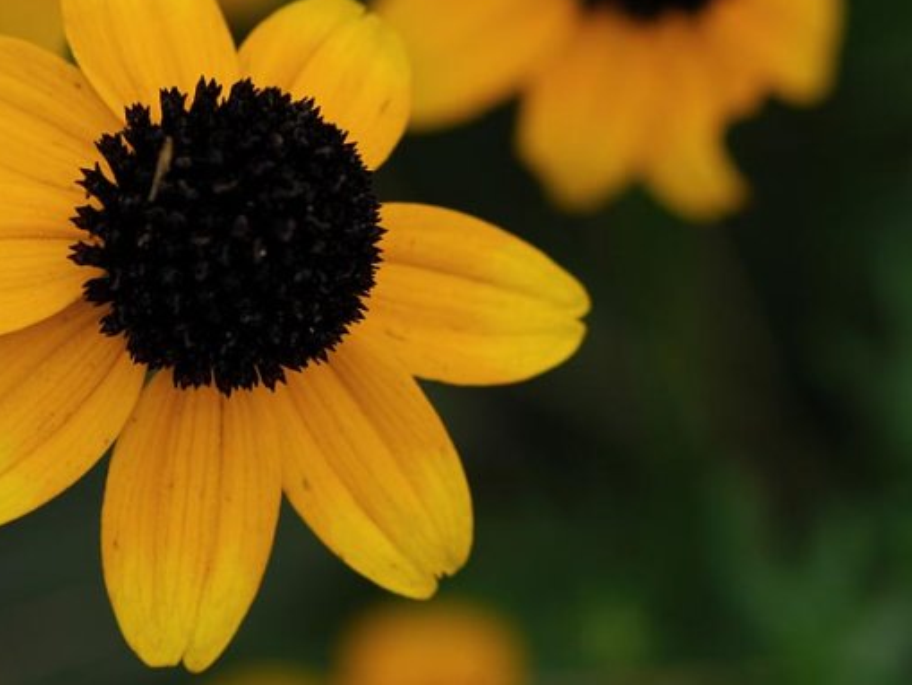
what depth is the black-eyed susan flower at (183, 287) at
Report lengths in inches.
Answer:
The depth is 5.5 inches.
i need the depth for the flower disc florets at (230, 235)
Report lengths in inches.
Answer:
Approximately 5.5 inches.
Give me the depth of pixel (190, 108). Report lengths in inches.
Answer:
About 5.6 inches.
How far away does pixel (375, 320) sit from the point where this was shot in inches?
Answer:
It's about 5.8 inches away.
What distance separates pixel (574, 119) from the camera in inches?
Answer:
7.3 inches from the camera.
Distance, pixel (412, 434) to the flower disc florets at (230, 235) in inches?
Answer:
Close to 0.6 inches.
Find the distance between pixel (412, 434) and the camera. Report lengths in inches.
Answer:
About 5.7 inches from the camera.
